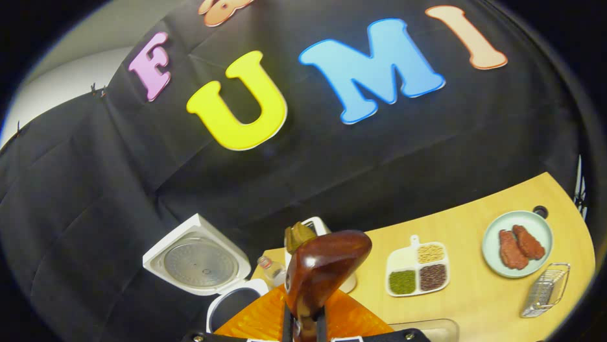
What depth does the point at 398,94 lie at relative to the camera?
48.1 centimetres

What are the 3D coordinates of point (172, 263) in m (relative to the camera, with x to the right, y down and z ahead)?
(-0.250, 0.188, 0.298)

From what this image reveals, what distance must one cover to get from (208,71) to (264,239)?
2.426 feet

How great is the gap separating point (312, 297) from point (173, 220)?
99.4cm

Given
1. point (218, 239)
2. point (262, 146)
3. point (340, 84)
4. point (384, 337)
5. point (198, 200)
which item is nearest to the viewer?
point (384, 337)

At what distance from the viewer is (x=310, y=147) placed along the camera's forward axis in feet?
1.95

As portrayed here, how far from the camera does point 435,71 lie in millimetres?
423

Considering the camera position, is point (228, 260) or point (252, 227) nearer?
point (228, 260)

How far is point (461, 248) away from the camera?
342 millimetres

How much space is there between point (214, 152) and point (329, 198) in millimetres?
419

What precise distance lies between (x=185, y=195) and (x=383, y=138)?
2.520ft

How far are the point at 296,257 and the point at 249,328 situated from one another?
5.0 centimetres

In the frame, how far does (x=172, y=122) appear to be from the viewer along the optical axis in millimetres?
633

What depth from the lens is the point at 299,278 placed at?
0.07 m

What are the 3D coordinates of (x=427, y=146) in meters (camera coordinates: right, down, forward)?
(0.355, -0.090, 0.520)

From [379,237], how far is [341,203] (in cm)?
17.4

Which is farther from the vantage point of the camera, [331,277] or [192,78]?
[192,78]

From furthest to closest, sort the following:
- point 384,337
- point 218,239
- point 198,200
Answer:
1. point 198,200
2. point 218,239
3. point 384,337

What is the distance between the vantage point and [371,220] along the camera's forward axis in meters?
0.66

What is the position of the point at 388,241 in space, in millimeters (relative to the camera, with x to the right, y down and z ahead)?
(238, 216, 510)

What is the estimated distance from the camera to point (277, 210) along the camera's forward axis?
711mm

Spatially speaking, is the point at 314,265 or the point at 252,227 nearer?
the point at 314,265

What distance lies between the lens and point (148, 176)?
0.75 metres
